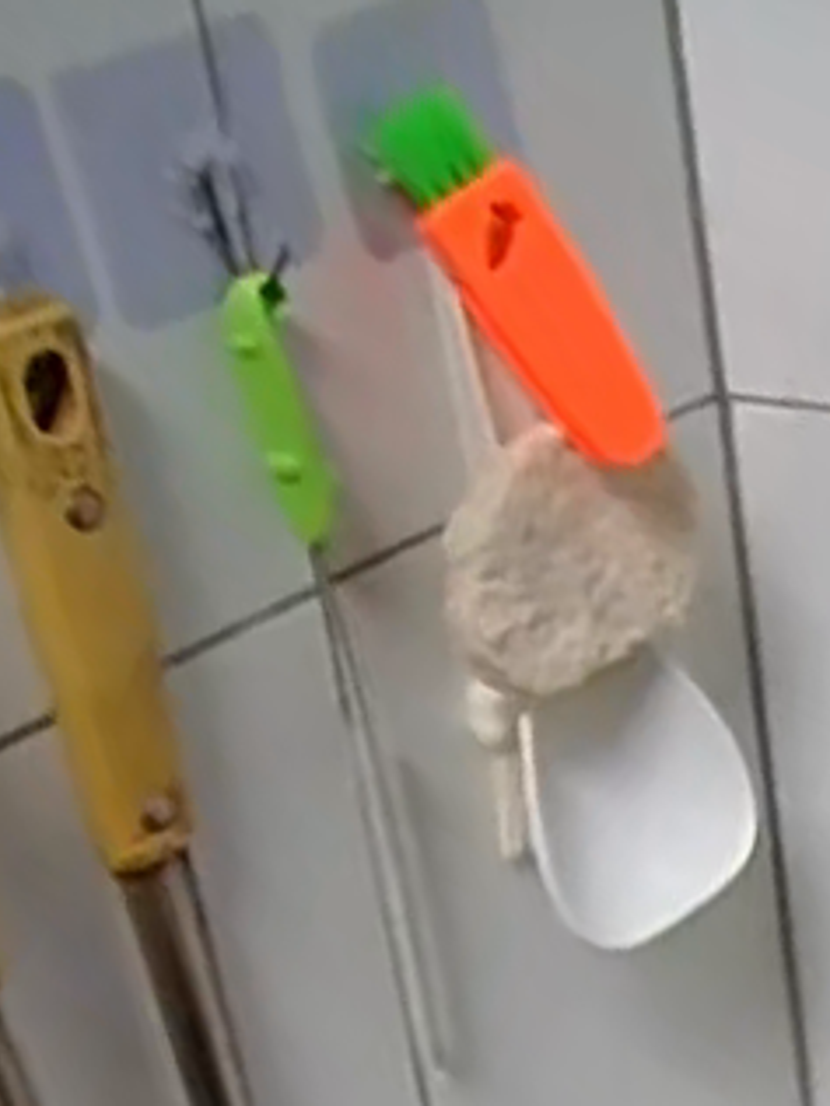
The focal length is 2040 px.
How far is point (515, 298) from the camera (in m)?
0.46
